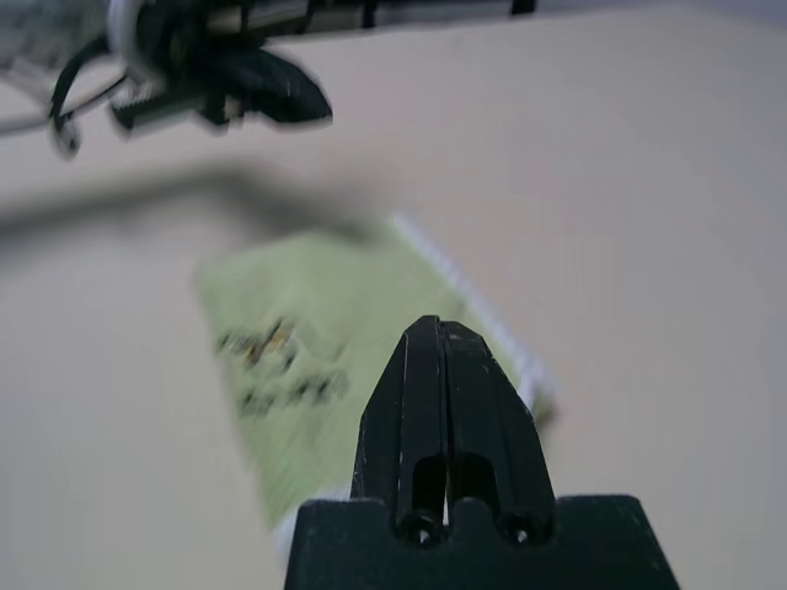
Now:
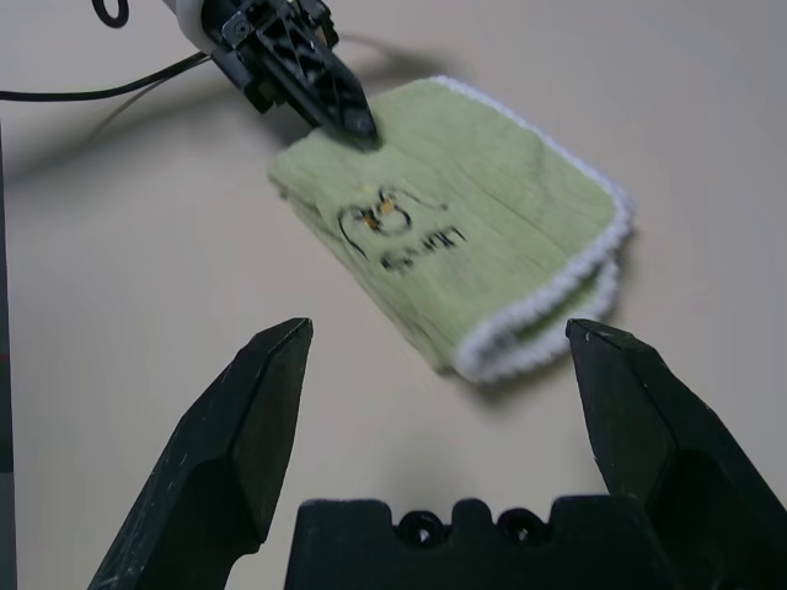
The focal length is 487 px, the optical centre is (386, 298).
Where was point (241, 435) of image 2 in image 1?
on the gripper
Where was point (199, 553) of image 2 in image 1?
on the gripper
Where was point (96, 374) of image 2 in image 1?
out of view
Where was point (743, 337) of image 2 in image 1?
out of view
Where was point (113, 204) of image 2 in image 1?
out of view
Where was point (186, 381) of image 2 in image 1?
out of view
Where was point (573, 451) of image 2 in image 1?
out of view
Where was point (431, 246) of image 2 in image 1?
moved
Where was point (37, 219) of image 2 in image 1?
out of view
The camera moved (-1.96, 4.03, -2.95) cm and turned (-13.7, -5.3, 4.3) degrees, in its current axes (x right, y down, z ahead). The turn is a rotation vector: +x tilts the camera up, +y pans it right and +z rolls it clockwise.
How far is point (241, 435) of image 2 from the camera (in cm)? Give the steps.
In image 1: it moves with the camera, so can't triangulate
Depth by eye ~ 7.9 cm
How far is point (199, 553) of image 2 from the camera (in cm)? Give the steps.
In image 1: it moves with the camera, so can't triangulate
Depth by eye ~ 7.3 cm
